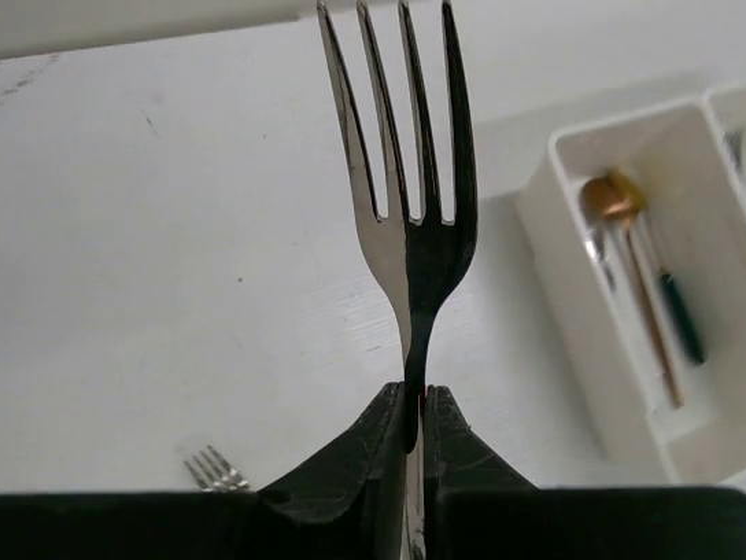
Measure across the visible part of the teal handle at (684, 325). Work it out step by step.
True span ≈ 8.5 cm
Edge pixels: (664, 270), (699, 364)
Span in pixels = √((699 − 664)² + (364 − 270)²) = 100 px
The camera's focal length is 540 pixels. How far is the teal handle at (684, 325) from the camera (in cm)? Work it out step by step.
Depth = focal length × true span ÷ span in pixels = 540 × 8.5 ÷ 100 = 45.9 cm
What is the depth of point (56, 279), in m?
0.358
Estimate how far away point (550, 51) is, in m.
0.486
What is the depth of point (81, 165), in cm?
37.3
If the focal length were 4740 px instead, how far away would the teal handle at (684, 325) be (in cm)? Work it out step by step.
Depth = focal length × true span ÷ span in pixels = 4740 × 8.5 ÷ 100 = 402.9 cm
